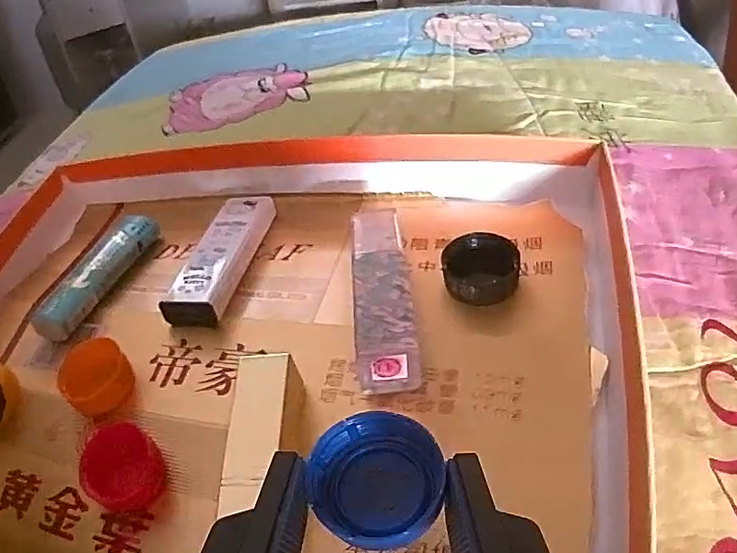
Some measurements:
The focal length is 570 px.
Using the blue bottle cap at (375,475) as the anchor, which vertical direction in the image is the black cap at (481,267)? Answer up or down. up
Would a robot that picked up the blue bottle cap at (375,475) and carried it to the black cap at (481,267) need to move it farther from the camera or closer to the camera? farther
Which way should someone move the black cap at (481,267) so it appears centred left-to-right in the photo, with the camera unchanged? left
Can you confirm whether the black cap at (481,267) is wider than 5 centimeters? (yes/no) No.
